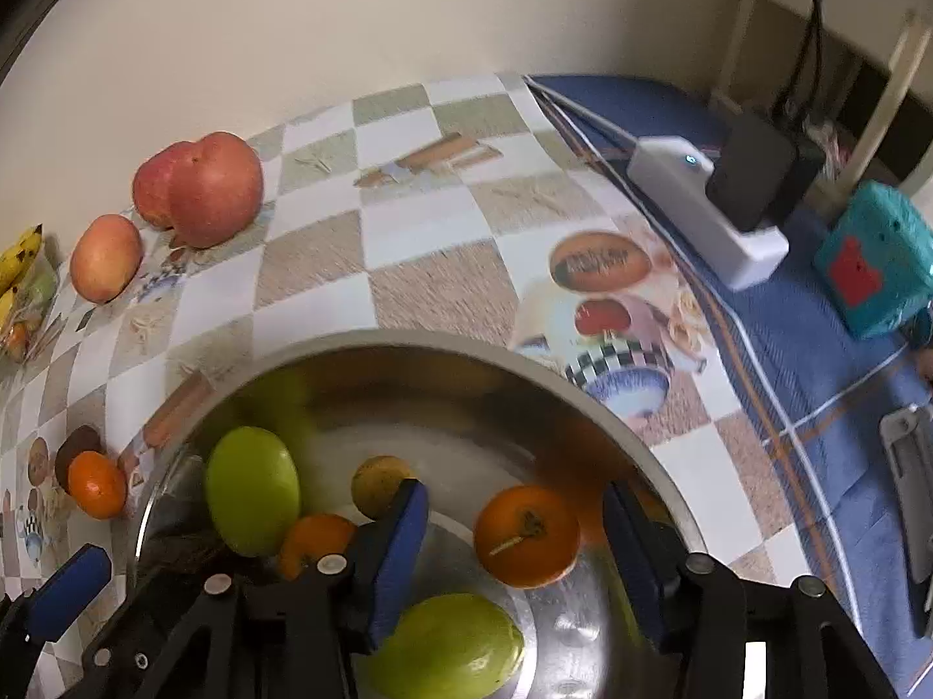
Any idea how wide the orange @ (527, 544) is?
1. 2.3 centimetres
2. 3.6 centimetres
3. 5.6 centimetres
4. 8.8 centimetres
2. 3.6 centimetres
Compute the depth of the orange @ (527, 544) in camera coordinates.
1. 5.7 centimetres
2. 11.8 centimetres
2. 11.8 centimetres
